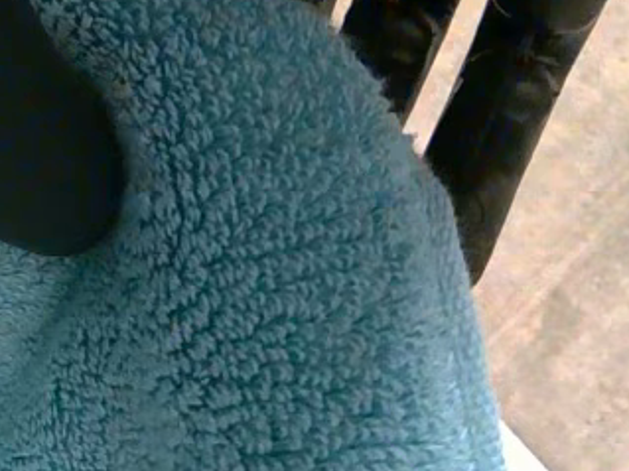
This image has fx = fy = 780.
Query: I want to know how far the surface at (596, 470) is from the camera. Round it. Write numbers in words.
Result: twenty-seven inches
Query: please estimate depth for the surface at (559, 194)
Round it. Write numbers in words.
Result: twenty-nine inches
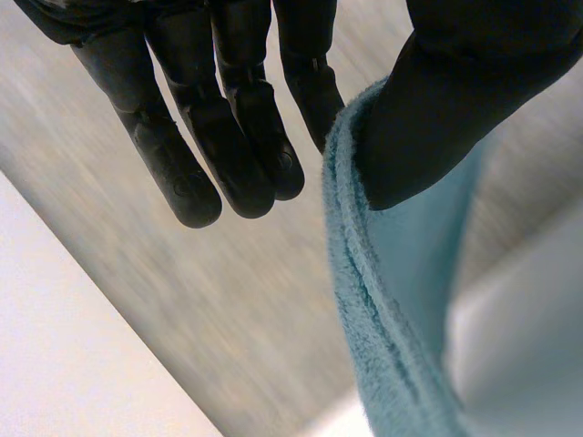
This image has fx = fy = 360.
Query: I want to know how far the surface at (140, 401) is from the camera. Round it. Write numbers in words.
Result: nineteen inches
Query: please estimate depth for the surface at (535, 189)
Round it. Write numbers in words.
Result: twenty-four inches
